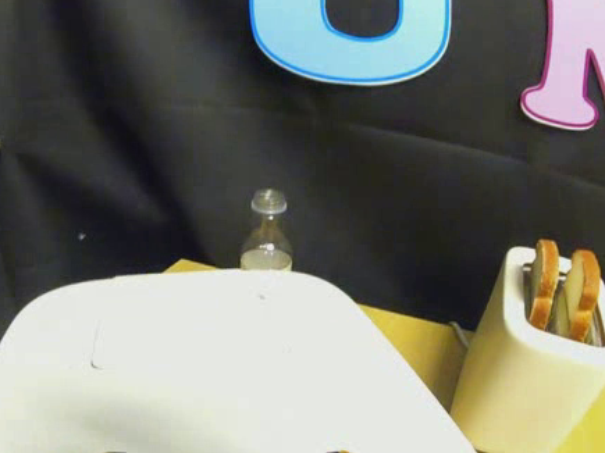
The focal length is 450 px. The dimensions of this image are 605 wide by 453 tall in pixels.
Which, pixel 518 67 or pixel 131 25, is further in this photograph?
pixel 131 25

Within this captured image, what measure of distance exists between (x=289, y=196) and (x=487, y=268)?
0.318 metres

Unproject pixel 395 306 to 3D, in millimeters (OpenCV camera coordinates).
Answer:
(149, 138, 678)

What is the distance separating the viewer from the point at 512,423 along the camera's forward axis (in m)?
0.333

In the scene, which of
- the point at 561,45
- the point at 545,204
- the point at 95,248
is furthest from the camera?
the point at 95,248

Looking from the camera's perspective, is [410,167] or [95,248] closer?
[410,167]

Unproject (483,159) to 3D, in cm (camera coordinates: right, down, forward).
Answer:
(25.0, -10.8, 57.2)

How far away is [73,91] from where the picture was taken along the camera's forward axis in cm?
65.5

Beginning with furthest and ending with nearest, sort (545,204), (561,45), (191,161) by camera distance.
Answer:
1. (191,161)
2. (545,204)
3. (561,45)

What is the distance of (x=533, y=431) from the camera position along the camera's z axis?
0.324m

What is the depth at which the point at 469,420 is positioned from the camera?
0.365m

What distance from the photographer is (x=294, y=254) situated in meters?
0.683

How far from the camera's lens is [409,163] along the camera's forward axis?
1.962 feet

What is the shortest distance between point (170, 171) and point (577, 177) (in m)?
0.612

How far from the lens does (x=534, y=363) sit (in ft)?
1.022

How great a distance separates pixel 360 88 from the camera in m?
0.575

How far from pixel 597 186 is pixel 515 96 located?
0.602 feet

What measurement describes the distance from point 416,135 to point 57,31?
24.03 inches

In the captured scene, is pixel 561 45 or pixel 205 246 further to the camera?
pixel 205 246

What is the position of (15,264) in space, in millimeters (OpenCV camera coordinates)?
(-563, 75, 746)

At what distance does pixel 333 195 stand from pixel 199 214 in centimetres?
21.6

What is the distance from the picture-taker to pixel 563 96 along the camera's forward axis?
50.8 cm

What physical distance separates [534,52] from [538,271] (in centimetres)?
35.0
